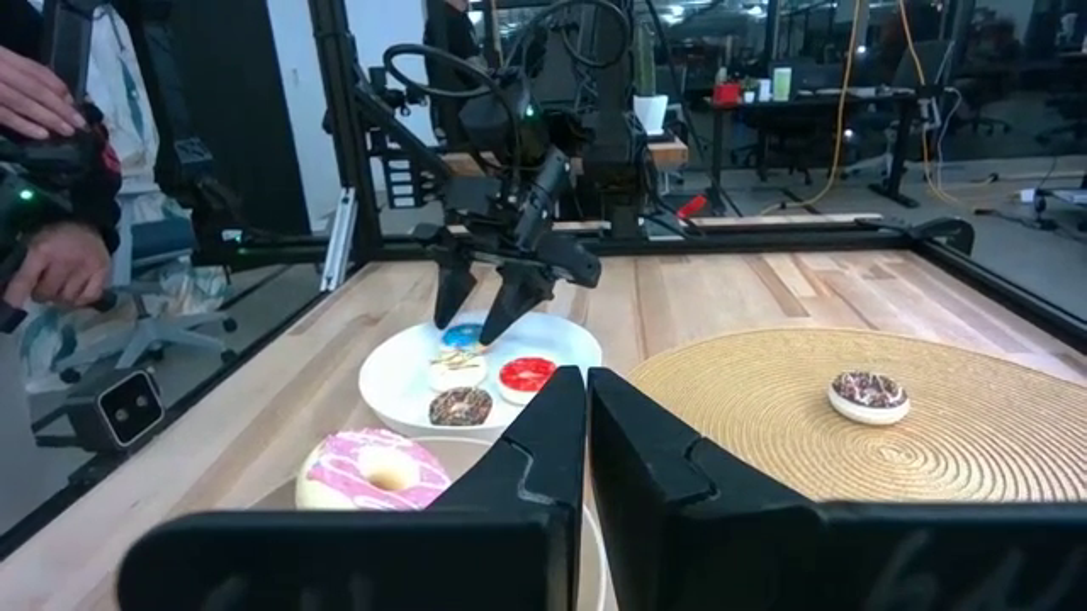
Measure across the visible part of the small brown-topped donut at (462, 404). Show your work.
Physical span ~ 4.5 cm
Opposite edges: (430, 406), (491, 406)
Span in the image = 491 - 430 = 61 px
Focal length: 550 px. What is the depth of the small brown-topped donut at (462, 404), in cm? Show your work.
Distance from the camera = focal length * physical span / span in the image = 550 * 4.5 / 61 = 40.6 cm
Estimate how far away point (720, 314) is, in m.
0.559
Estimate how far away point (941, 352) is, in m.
0.460
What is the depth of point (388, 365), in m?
0.458
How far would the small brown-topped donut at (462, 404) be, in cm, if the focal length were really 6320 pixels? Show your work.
Distance from the camera = focal length * physical span / span in the image = 6320 * 4.5 / 61 = 466.2 cm
